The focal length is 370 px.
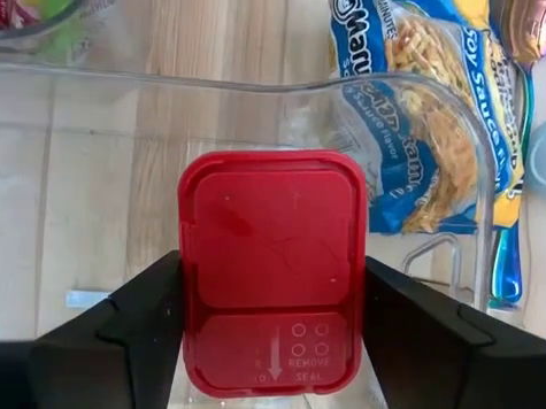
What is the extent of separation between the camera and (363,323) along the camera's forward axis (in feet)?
0.317

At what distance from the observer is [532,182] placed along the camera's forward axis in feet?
0.731

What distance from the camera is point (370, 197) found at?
179mm

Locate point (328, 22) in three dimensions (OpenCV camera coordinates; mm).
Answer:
(30, -101, 211)

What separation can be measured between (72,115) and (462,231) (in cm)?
22.3

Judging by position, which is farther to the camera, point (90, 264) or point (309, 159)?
point (90, 264)

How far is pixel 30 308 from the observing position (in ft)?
0.625

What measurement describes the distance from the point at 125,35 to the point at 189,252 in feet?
0.516

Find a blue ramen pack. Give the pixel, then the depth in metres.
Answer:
[409,124], 0.156 metres

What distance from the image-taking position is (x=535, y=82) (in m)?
0.232

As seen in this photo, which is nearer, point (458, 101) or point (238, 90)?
point (458, 101)

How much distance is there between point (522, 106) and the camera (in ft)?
0.750

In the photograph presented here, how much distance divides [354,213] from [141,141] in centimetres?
14.3

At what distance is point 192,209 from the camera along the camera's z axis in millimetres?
88

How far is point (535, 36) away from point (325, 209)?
0.645 feet

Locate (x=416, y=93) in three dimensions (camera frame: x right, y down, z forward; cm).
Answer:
(5.7, -4.4, 15.5)

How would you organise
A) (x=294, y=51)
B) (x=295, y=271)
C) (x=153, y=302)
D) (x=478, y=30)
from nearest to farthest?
1. (x=153, y=302)
2. (x=295, y=271)
3. (x=478, y=30)
4. (x=294, y=51)

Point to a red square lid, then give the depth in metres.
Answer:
(270, 262), 0.091 metres

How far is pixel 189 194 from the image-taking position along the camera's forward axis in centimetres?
8.8
